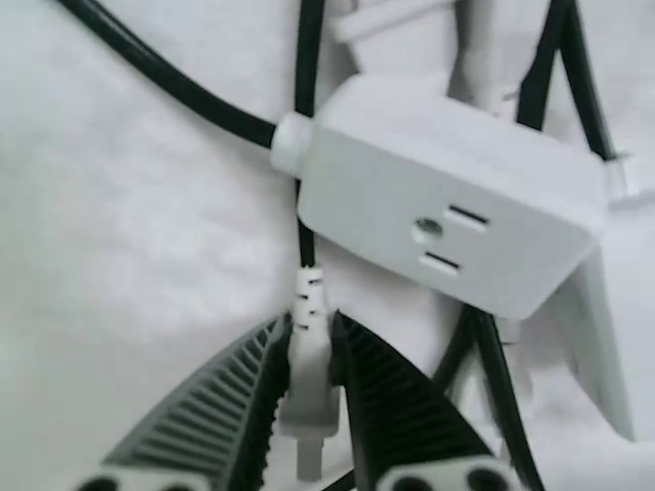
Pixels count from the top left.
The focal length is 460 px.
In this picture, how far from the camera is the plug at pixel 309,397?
Depth: 111 millimeters.
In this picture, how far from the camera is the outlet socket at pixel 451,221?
Depth: 75 millimeters.
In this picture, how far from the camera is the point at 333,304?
Depth: 118 millimeters.
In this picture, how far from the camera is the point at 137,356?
Depth: 126 millimeters.
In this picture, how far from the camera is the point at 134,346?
Depth: 125 millimeters.
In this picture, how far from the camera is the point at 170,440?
Depth: 85 millimeters.
